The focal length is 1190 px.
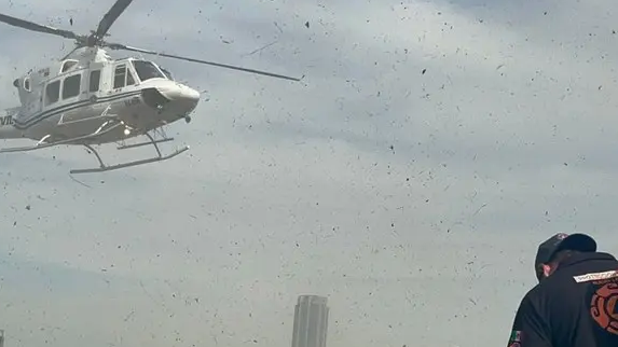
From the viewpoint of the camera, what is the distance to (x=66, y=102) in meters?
27.6

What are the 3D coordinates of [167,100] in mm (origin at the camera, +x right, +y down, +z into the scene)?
(-3064, -1583, 26321)

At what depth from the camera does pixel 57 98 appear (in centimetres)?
2792

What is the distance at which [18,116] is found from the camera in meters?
29.4

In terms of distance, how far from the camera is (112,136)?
90.2 feet

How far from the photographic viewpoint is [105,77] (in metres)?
26.9

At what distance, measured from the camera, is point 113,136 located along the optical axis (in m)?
27.5

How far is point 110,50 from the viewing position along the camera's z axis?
2917cm

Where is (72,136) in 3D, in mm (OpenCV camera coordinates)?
(-5408, -849, 27906)

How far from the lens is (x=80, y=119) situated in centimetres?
2731

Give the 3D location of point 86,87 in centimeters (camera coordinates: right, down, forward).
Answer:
(-497, -192, 2725)

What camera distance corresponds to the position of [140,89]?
26.2m

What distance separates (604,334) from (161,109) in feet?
73.9
